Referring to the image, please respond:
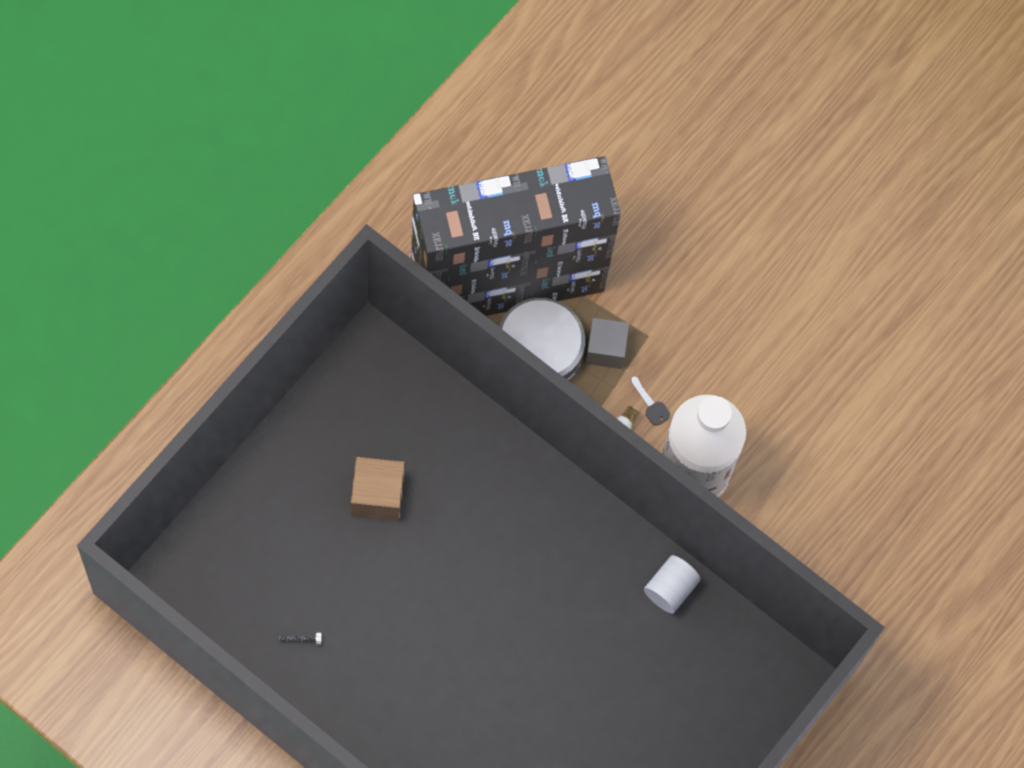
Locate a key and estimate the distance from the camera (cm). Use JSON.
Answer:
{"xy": [652, 407], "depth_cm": 288.6}

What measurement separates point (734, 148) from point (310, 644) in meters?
0.658

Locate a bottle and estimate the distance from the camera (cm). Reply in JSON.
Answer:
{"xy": [706, 440], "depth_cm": 272.2}

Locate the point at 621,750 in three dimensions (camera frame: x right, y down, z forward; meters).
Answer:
(0.102, 0.341, 2.777)

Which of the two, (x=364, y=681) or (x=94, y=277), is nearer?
(x=364, y=681)

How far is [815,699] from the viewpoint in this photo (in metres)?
2.630

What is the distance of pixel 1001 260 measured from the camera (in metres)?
2.956

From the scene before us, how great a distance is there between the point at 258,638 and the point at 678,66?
2.367 ft

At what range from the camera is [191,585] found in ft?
9.216

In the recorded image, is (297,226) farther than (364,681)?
Yes

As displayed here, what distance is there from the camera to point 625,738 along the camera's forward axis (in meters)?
2.781

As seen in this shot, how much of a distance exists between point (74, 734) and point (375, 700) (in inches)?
11.01

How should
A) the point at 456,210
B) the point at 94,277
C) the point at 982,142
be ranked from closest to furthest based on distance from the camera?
the point at 456,210, the point at 982,142, the point at 94,277

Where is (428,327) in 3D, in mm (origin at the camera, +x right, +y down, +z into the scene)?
(-79, -54, 2838)

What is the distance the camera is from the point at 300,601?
9.215 feet

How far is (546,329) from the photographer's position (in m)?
2.871

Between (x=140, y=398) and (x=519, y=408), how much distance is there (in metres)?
0.965

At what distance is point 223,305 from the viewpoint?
147.00 inches

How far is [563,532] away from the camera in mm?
2842
